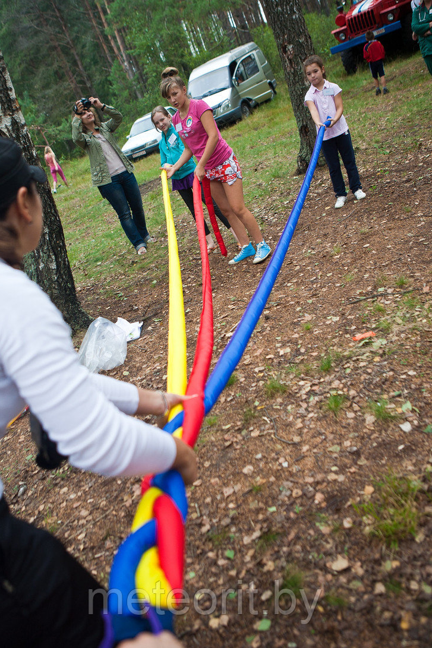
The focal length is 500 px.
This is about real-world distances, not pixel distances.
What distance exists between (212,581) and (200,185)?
397 centimetres

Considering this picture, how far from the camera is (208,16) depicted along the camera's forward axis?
2627cm

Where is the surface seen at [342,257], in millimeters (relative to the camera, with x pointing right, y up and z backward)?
(1312, 691, -5189)

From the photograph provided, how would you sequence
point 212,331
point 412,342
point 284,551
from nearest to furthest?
point 284,551 < point 212,331 < point 412,342

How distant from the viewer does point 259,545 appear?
7.99 feet

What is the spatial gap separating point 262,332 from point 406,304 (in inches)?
46.7

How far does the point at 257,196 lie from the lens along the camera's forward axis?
833 cm

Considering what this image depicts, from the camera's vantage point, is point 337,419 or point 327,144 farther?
point 327,144

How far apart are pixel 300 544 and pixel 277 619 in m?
0.37

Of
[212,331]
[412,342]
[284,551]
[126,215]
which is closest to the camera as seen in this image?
[284,551]

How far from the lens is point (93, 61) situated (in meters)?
36.0

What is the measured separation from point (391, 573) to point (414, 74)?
13.9 meters

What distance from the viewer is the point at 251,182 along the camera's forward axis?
9431 mm

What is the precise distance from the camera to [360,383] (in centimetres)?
327

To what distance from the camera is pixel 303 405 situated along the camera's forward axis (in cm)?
328

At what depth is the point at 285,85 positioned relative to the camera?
20.6 metres

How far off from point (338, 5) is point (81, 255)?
11783 mm

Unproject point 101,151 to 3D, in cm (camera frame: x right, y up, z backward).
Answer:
(-152, 229, -654)

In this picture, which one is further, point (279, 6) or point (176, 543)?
point (279, 6)

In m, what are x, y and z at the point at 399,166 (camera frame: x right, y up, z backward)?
(2.63, 2.27, -7.16)

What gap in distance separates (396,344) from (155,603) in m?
2.75

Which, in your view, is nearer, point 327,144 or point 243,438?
point 243,438

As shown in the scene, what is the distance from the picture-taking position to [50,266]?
16.8 feet
